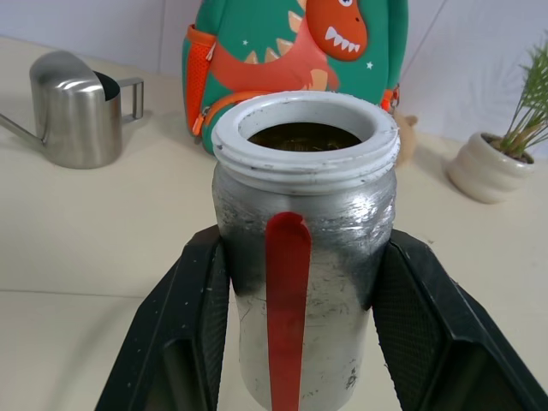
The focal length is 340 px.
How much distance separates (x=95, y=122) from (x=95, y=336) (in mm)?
192

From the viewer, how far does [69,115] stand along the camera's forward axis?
0.29m

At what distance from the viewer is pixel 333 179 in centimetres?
6.2

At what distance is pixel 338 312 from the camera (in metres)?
0.08

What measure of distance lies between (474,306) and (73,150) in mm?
345

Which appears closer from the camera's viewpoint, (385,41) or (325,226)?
(325,226)

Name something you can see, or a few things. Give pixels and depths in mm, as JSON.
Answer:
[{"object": "uncapped jar", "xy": [303, 282], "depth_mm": 74}]

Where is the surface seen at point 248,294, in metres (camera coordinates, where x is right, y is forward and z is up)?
(-0.006, 0.085, -0.022)

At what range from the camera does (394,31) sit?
0.38 m

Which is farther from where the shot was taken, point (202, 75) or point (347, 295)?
point (202, 75)

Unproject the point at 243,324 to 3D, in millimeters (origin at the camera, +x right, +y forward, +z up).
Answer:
(-8, 96, -34)

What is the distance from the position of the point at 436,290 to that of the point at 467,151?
530mm

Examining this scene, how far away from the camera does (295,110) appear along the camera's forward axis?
0.285 feet

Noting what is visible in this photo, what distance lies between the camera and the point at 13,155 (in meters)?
0.31

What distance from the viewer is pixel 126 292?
24.4cm

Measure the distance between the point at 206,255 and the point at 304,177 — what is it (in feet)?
0.10

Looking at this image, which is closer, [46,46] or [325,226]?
[325,226]

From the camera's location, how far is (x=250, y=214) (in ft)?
0.23
